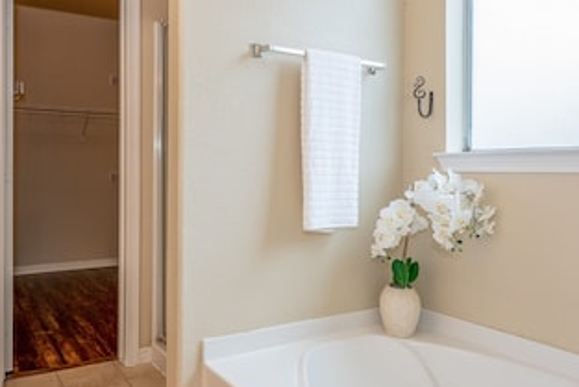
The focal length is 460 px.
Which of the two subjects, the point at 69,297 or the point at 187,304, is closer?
the point at 187,304

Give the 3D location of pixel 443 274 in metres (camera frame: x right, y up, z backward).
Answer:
(0.58, -0.32, -1.99)

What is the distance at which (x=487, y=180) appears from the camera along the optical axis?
1.84 meters

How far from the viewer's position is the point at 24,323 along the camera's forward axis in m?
2.84

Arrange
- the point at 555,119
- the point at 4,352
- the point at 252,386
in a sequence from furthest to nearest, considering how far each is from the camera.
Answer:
1. the point at 4,352
2. the point at 555,119
3. the point at 252,386

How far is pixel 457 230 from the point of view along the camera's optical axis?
173 centimetres

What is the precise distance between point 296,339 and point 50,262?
11.3ft

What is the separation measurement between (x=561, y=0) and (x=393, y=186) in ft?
2.85

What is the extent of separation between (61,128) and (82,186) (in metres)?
0.62

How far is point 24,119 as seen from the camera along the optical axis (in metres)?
3.97

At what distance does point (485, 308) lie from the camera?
186cm

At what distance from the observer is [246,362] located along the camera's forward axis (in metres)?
1.57

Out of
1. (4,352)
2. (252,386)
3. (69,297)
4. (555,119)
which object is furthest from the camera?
(69,297)

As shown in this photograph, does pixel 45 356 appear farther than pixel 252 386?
Yes

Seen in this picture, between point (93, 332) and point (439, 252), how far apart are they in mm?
2084

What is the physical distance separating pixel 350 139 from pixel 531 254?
710 mm

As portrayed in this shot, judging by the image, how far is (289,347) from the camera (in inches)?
67.0

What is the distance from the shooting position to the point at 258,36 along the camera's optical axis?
5.24 feet

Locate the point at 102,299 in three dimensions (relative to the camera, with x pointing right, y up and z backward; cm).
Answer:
(-152, -84, -349)

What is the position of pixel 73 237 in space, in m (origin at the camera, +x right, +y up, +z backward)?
(-2.23, -0.45, -4.36)

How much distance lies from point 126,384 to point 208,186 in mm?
1251

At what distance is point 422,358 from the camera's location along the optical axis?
5.87ft

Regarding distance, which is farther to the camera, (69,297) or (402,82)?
(69,297)
